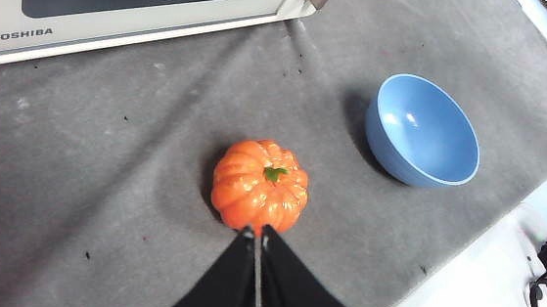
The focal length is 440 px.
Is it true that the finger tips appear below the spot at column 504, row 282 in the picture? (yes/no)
No

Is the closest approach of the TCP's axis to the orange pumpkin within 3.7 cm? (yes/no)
No

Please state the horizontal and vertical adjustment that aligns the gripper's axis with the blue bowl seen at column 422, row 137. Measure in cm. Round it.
Right: 19 cm; down: 12 cm

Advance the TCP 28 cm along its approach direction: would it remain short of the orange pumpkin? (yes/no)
No

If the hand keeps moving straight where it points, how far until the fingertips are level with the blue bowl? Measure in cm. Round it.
38 cm

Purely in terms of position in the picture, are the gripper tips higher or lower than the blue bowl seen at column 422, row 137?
Lower

